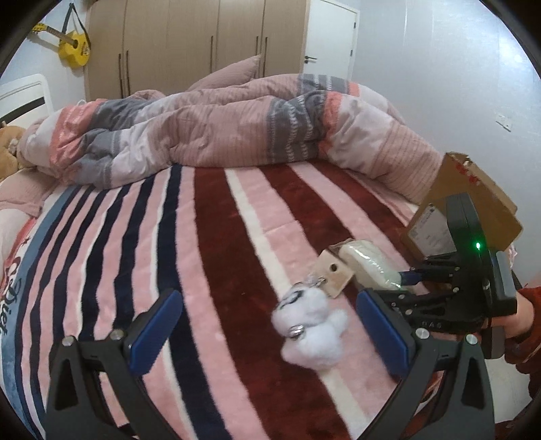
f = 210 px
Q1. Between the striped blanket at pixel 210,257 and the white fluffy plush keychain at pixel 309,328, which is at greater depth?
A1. striped blanket

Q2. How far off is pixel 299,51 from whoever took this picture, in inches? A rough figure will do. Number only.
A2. 59

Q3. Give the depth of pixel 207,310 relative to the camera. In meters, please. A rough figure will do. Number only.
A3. 0.22

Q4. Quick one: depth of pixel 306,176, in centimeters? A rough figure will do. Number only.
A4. 45

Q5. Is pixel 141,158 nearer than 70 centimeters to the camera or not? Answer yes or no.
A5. yes

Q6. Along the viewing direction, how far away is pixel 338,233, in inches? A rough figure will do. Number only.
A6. 13

